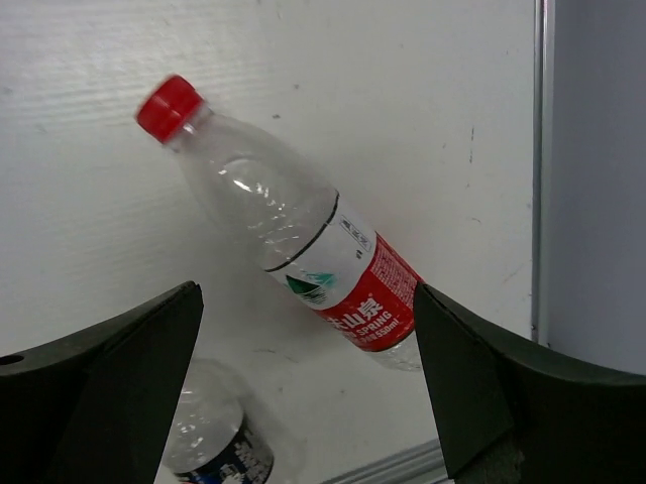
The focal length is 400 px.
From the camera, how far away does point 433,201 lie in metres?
0.289

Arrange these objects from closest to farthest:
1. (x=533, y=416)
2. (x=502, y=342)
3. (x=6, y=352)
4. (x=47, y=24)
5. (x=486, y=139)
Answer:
(x=533, y=416) < (x=502, y=342) < (x=47, y=24) < (x=6, y=352) < (x=486, y=139)

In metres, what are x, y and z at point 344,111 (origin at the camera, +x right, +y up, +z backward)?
(0.014, 0.087, -0.252)

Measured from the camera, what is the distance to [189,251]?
0.250m

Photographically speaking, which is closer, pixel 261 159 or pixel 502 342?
pixel 502 342

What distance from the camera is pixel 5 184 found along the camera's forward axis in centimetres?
21.2

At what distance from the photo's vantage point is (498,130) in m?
0.287

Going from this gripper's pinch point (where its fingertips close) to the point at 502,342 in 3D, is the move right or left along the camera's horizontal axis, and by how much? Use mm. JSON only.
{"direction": "right", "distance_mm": 46}

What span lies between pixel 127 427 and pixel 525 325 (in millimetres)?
347

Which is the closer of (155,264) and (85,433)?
(85,433)

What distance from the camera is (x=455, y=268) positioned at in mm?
311

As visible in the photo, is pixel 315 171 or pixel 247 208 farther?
pixel 315 171

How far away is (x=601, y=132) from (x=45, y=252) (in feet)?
1.285

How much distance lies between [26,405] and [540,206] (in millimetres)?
351

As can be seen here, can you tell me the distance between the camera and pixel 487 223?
30.8cm

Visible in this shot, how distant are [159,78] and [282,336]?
183mm

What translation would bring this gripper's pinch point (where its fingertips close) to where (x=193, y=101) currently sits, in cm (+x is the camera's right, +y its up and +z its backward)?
(-5.6, 8.7, -4.0)

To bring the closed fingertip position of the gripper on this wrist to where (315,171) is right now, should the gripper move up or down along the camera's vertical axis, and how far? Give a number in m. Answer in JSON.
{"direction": "up", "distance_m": 0.066}

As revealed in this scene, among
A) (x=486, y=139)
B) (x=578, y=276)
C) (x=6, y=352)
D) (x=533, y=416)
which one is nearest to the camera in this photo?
(x=533, y=416)

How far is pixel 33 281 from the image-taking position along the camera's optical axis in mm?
229

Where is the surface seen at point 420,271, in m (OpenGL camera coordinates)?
(0.074, -0.018, -0.303)

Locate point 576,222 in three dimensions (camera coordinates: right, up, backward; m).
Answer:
(0.218, 0.022, -0.338)

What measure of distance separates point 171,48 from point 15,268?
15.4cm

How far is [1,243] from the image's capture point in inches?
8.63

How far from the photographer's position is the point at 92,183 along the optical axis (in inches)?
8.80

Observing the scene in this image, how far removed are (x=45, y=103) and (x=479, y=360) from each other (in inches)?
9.44

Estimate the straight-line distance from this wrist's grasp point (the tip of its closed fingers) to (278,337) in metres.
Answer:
0.147
